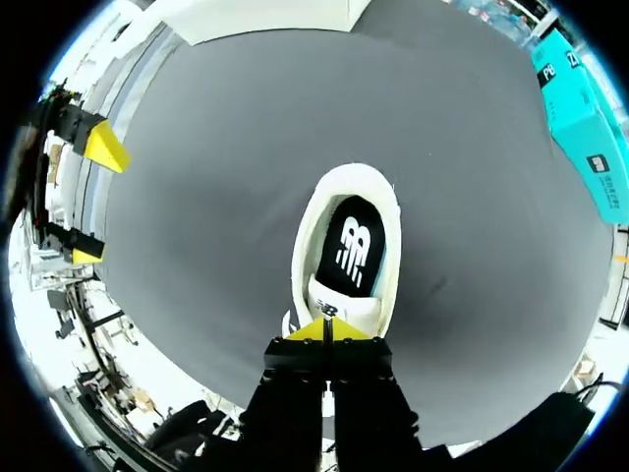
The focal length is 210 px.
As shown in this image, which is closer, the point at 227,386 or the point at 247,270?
the point at 247,270

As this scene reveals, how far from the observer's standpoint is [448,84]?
0.615ft

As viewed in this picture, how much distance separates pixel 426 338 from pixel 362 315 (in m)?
0.16

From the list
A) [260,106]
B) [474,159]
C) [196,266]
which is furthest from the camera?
[196,266]

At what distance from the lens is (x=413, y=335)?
22.6 centimetres

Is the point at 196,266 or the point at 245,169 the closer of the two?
the point at 245,169

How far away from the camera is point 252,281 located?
0.790 feet

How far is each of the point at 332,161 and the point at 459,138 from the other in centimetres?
16.5

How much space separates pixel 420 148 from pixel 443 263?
0.444 feet

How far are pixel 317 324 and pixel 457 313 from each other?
0.21 meters

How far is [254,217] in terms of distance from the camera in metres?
0.23

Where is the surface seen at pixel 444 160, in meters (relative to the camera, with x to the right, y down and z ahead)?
(0.136, -0.096, 0.203)

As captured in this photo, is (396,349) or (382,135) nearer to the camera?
(382,135)

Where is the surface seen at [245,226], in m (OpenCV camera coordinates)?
(-0.102, -0.019, 0.235)

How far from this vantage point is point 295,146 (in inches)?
8.66

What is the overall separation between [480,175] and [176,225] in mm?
426

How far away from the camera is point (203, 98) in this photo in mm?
227

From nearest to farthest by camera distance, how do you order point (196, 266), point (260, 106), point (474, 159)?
point (474, 159) → point (260, 106) → point (196, 266)

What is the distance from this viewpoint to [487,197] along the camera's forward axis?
0.655ft

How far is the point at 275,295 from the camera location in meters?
0.24

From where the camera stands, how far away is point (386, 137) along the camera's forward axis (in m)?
0.21

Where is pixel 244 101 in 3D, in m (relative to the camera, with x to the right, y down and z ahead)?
(-0.118, -0.195, 0.221)

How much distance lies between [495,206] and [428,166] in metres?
0.11
